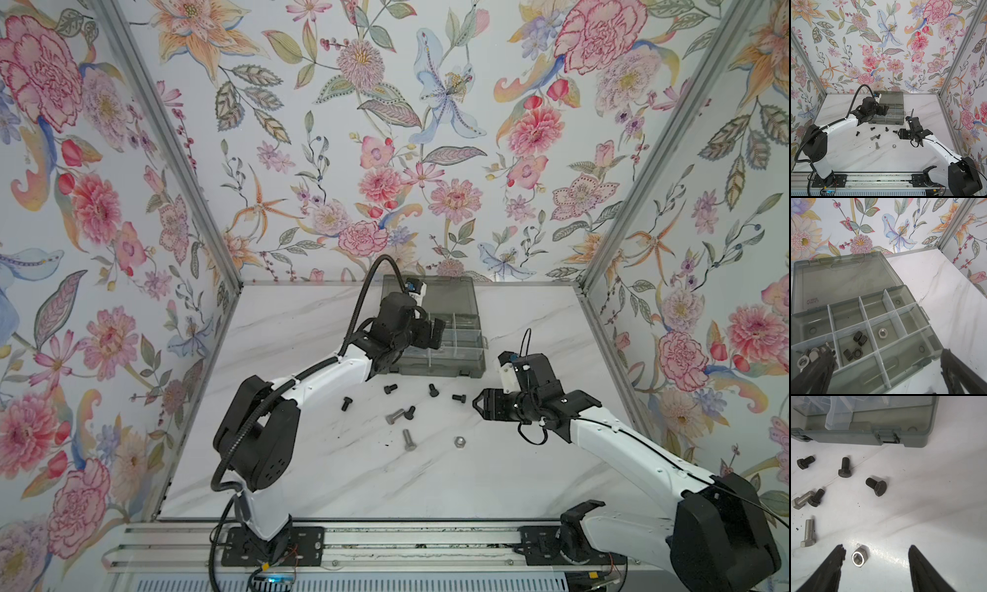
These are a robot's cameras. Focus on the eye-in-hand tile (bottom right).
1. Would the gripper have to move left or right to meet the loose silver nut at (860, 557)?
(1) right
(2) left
2
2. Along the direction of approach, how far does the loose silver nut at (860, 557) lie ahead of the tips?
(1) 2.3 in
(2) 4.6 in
1
